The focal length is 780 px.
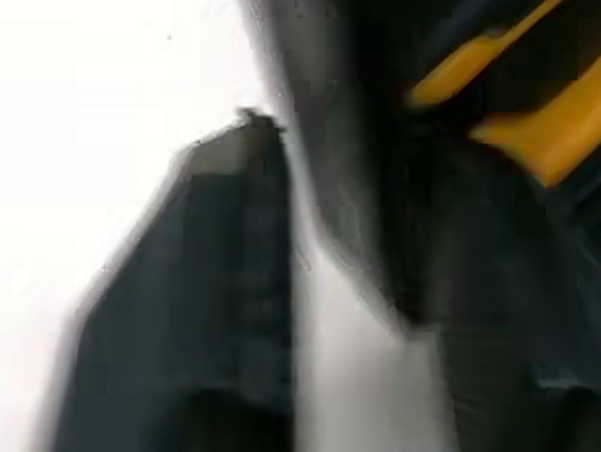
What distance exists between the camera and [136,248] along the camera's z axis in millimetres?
69

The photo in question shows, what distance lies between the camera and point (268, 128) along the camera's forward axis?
8.4 cm

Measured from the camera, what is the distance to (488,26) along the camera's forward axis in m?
0.077

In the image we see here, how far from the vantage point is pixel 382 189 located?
0.279ft

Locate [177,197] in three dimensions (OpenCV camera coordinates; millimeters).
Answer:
(-11, -3, 73)

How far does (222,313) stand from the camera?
6.2 centimetres

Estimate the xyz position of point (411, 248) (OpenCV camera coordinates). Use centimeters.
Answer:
(1.3, 0.3, 9.4)

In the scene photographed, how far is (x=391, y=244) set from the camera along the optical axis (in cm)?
9.2

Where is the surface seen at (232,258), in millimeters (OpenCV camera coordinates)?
(-6, 3, 66)

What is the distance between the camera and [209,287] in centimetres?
6.4

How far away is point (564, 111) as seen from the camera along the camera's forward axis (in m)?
0.092

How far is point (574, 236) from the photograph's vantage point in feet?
0.231
